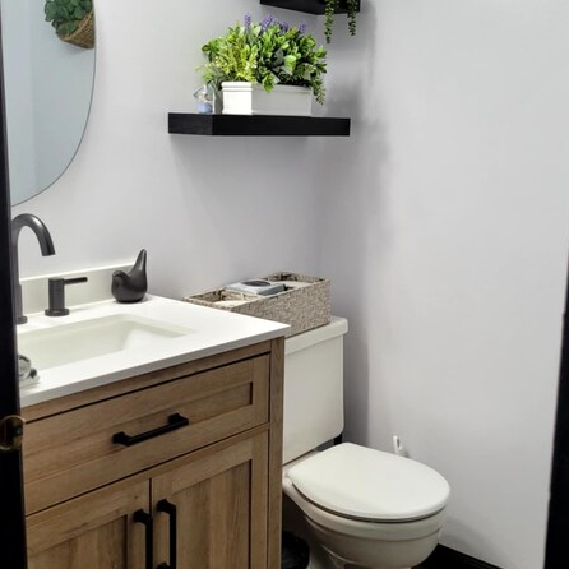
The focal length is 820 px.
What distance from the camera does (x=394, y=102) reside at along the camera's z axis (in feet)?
8.16

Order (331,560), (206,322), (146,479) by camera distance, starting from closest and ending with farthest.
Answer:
(146,479) → (206,322) → (331,560)

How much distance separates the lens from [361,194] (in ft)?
8.61

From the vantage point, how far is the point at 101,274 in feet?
6.81

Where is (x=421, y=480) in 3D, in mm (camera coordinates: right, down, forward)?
(371, 529, 2213)

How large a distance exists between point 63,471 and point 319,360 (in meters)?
1.10

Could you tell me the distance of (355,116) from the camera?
260cm

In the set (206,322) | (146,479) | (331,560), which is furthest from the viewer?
(331,560)

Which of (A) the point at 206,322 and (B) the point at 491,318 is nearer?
(A) the point at 206,322

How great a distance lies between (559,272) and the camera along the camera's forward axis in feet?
7.27

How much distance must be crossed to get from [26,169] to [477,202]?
1237mm

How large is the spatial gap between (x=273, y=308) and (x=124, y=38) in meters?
0.80

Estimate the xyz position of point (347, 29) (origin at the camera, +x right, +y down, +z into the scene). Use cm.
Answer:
(20, -80, 257)

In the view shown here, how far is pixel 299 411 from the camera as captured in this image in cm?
239

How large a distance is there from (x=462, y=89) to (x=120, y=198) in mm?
1013

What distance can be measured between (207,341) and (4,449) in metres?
0.87

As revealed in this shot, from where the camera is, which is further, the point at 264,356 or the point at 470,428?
the point at 470,428

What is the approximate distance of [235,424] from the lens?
1.80 metres

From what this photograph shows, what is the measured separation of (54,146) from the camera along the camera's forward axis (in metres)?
1.95

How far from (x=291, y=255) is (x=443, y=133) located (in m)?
0.63

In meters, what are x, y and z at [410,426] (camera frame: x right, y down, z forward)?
(0.40, 0.45, 2.60)

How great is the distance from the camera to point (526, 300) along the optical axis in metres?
2.29

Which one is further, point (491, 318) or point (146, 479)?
point (491, 318)
